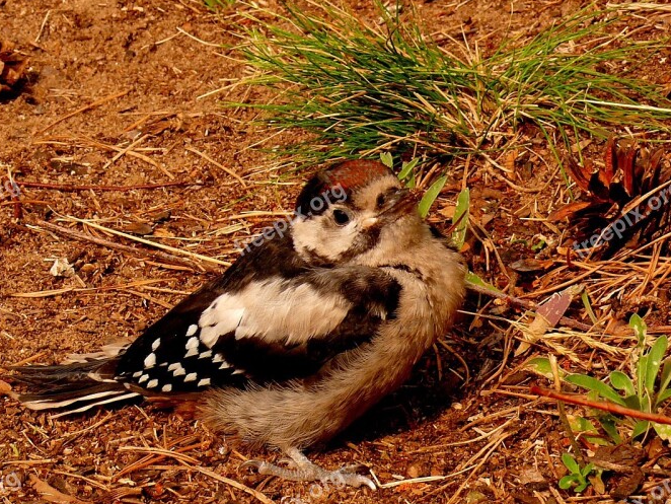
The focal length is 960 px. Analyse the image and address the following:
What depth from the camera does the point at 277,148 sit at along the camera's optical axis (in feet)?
17.1

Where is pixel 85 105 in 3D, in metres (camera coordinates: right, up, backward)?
(-1.49, 0.87, -5.70)

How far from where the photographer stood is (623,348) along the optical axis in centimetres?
387

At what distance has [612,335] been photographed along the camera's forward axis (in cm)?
396

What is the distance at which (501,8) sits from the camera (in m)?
5.70

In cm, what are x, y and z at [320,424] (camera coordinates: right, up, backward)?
(-6, -68, -379)

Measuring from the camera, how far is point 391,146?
16.1ft

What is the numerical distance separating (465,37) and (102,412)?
9.83 ft

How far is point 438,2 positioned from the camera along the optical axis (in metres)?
5.92

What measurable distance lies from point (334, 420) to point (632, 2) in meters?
3.11

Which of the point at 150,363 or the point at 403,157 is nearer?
the point at 150,363

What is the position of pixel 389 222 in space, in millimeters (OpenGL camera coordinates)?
(210, 114, -3726)

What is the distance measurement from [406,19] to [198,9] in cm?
141

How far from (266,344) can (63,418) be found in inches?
38.7

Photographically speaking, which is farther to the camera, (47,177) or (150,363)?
(47,177)

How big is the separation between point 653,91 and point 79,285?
2969 mm

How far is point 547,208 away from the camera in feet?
15.2

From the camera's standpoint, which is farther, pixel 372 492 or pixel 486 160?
pixel 486 160

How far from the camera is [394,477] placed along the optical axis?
372cm

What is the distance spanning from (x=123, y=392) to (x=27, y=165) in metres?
1.84

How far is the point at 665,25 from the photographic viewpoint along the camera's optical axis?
5197 mm
